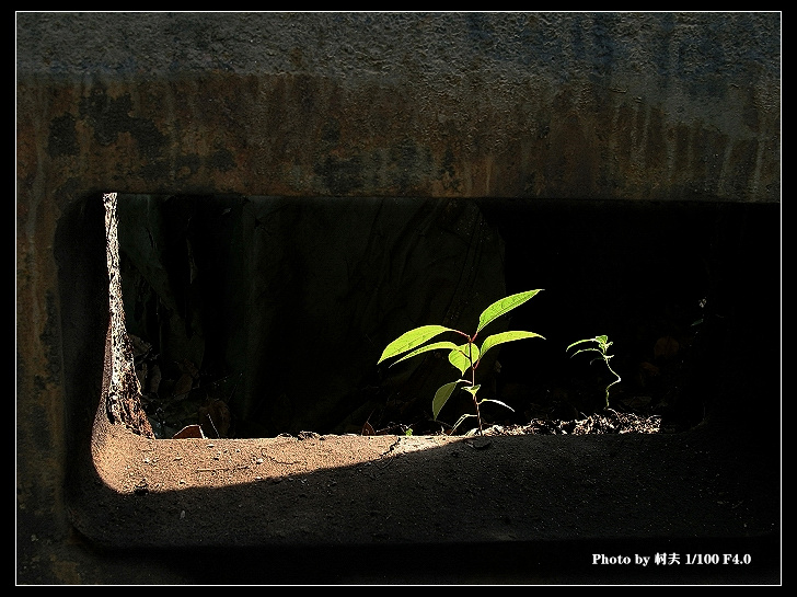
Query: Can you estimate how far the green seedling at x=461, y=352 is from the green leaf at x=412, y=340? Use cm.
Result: 8.1 cm
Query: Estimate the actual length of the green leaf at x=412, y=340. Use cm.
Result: 4.9 cm
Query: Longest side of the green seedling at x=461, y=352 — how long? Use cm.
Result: 11.3 cm
